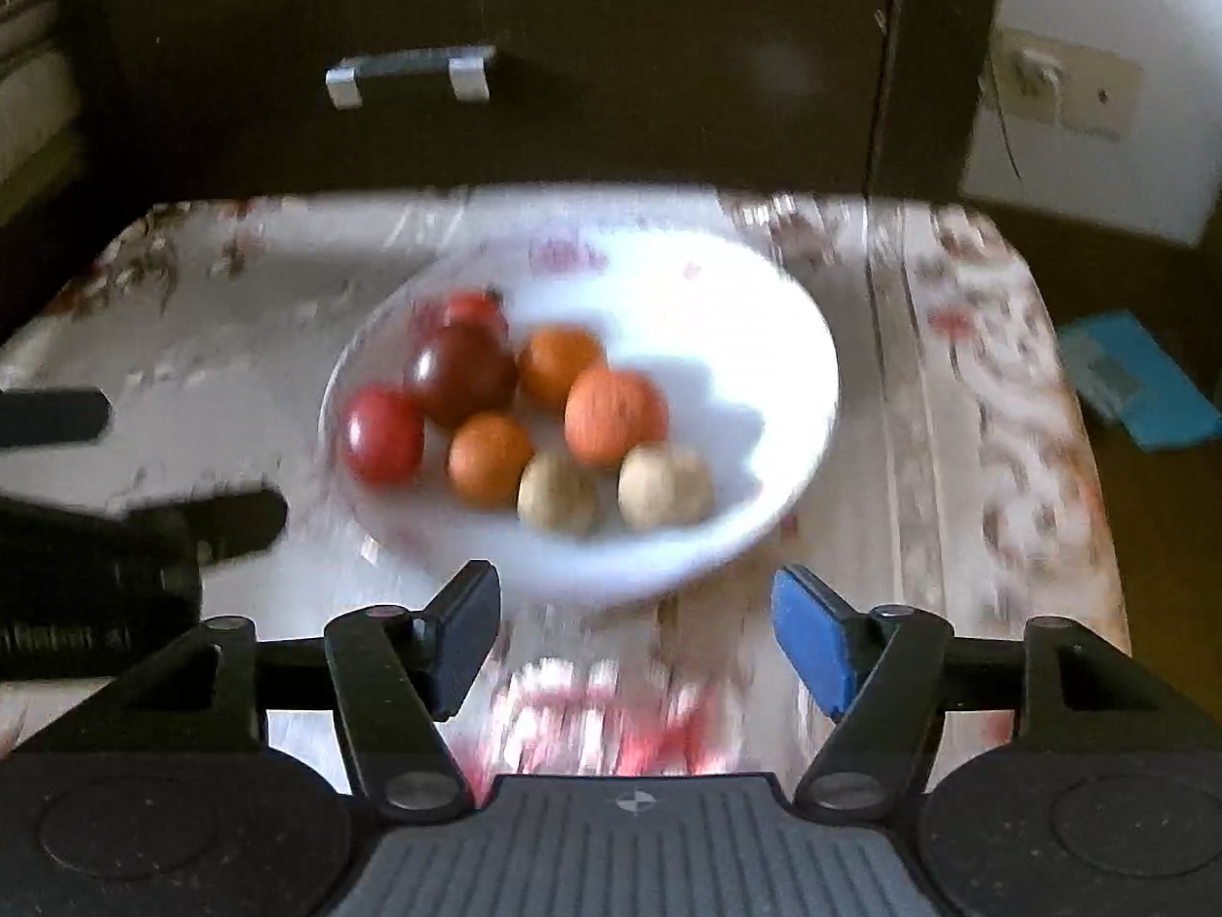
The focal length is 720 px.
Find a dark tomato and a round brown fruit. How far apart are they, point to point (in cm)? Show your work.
Dark tomato: at (383, 421), depth ≈ 22.6 cm
Round brown fruit: at (459, 373), depth ≈ 24.2 cm
Offset in the image plane ≈ 2.8 cm
Depth offset = 24.2 − 22.6 = 1.6 cm
Straight-line distance = √(offset in the image plane² + depth offset²) = √(2.8² + 1.6²) = 3.2 cm
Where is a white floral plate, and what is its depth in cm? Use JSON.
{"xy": [697, 311], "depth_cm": 29.2}
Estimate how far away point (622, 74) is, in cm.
31.7
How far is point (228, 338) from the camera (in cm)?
32.9
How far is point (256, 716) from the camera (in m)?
0.06
